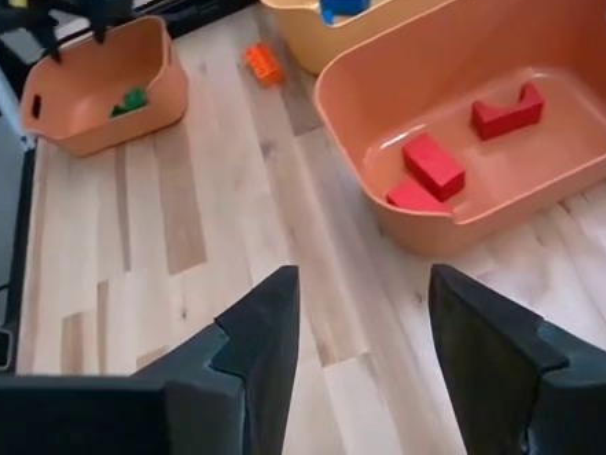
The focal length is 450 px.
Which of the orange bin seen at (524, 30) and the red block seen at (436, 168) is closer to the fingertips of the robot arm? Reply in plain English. The fingertips lie closer to one of the orange bin seen at (524, 30) and the red block seen at (436, 168): the red block.
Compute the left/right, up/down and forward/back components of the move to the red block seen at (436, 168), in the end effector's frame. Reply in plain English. The TCP reaches the red block seen at (436, 168) after a tool-frame translation of 4.0 inches to the right, 2.1 inches down and 12.1 inches forward.
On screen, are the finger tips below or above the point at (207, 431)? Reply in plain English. In the picture, the finger tips are above the point at (207, 431).
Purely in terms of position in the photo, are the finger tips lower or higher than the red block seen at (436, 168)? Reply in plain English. The finger tips are lower in the photo.
